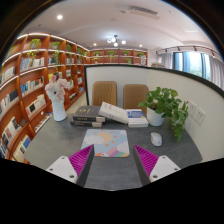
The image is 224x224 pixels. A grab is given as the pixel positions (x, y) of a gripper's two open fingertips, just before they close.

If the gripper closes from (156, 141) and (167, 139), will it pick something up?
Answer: No

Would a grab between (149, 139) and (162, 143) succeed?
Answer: Yes

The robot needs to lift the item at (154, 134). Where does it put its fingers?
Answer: [[149, 138], [162, 142]]

